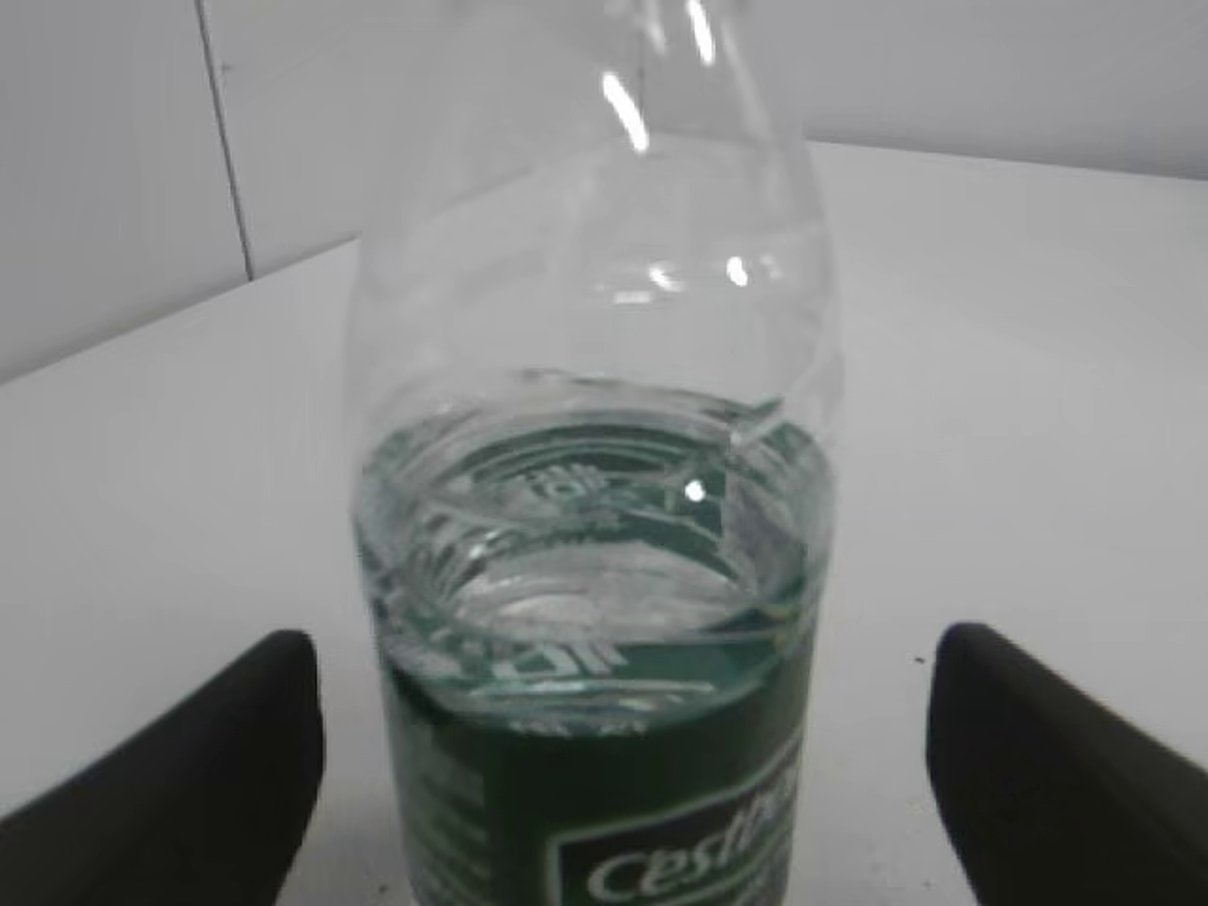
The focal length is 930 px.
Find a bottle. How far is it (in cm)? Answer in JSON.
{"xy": [597, 376], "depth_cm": 33.6}
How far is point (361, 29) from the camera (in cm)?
44.8
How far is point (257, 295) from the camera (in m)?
0.400
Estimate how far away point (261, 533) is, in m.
0.254
